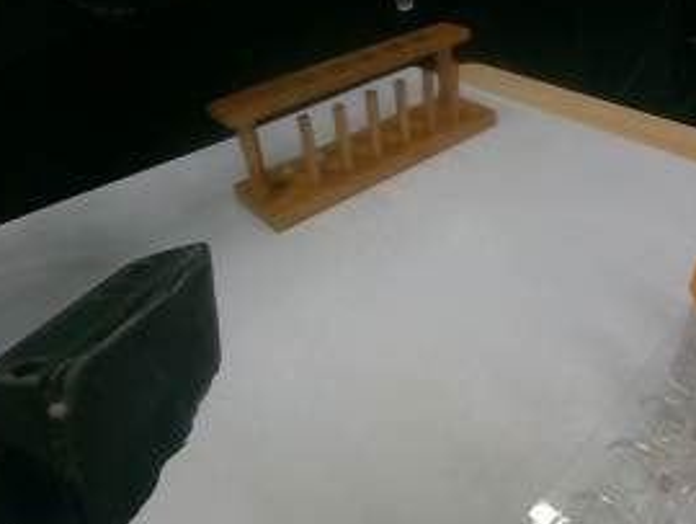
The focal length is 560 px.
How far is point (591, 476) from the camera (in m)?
0.18
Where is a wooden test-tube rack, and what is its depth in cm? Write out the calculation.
Pixel: (290, 189)
Edges: (334, 61), (375, 181)
Size in pixels = √((375 − 334)² + (181 − 61)²) = 127 px
Physical size ≈ 9.9 cm
Depth = focal length × physical size / size in pixels = 560 × 9.9 / 127 = 43.7 cm
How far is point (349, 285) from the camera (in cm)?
36.6
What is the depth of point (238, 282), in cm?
37.4
